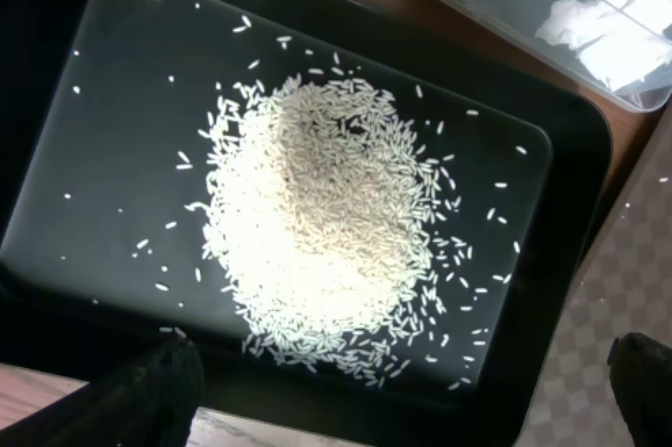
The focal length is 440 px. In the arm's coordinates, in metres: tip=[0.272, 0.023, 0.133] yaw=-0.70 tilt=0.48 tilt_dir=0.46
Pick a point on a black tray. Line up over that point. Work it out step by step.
Black tray: pixel (63, 337)
Where the gripper would land: (347, 262)
Offset right in the image ≈ -0.130 m
Offset up in the image ≈ -0.031 m
Image right, in the arm's axes = (cos(yaw), sin(yaw)) = (cos(-0.70), sin(-0.70)) = (0.765, -0.644)
Image up, in the arm's axes = (-sin(yaw), cos(yaw)) = (0.644, 0.765)
Move = offset right · image right + offset up · image up = -0.130 · (0.765, -0.644) + (-0.031) · (0.644, 0.765) = (-0.119, 0.060) m
New position = tip + move = (0.272, 0.023) + (-0.119, 0.060) = (0.153, 0.083) m
Distance to move = √((-0.119)² + 0.060²) = 0.133 m
Lined up already (within 0.02 m)? 0.133 ≥ 0.02, so no
